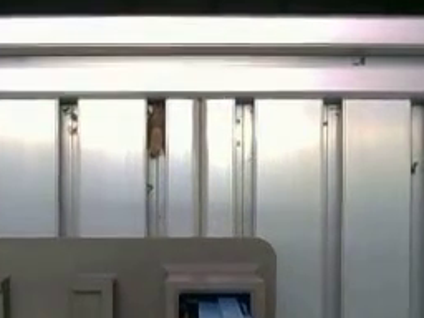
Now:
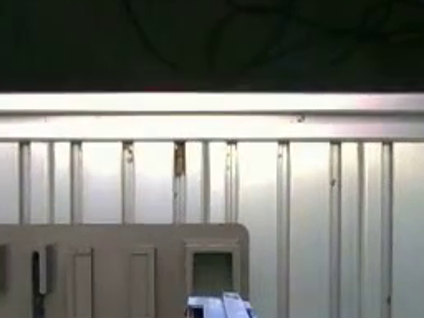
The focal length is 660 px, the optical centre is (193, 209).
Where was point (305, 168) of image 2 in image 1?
[368, 144]
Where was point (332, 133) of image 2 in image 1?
[412, 84]
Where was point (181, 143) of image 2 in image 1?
[158, 101]
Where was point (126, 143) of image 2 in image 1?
[66, 101]
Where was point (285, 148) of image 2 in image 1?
[335, 110]
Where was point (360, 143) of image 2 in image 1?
out of view
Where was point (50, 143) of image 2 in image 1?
out of view
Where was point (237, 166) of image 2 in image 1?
[254, 141]
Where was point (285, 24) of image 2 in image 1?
out of view
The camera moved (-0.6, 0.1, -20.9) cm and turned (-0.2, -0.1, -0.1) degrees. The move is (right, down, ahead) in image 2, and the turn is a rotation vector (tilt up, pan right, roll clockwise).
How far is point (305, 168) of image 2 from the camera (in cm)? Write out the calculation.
Match in image 1: (368, 144)
Lens distortion: small
Corrected for the turn = (368, 144) rotated by (0.2, 0.1, 0.1) degrees = (369, 142)
Shift in x = 369 − 305 = 64 px
Pixels from centre = 369 − 193 = 176 px
Depth = (focal length × move right − pixels from centre × move ahead) ÷ shift = (660 × (-0.6) − 176 × (-20.9)) ÷ 64 = (-396 − (-3678.4)) ÷ 64 = 3282.4 ÷ 64 = 51.3 cm
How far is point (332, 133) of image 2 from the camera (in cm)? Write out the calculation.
Match in image 1: (412, 84)
Lens distortion: small
Corrected for the turn = (412, 84) rotated by (0.2, 0.1, 0.1) degrees = (414, 82)
Shift in x = 414 − 332 = 82 px
Pixels from centre = 414 − 193 = 221 px
Depth = (focal length × move right − pixels from centre × move ahead) ÷ shift = (660 × (-0.6) − 221 × (-20.9)) ÷ 82 = (-396 − (-4618.9)) ÷ 82 = 4222.9 ÷ 82 = 51.5 cm
